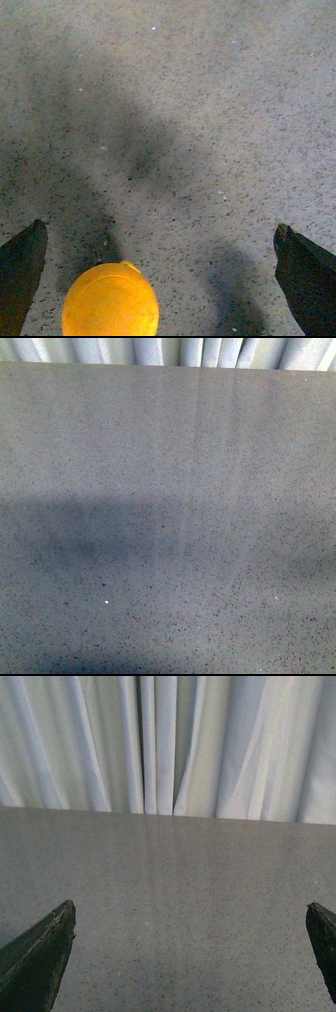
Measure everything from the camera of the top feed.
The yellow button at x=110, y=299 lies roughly 0.030 meters from the fingertips.
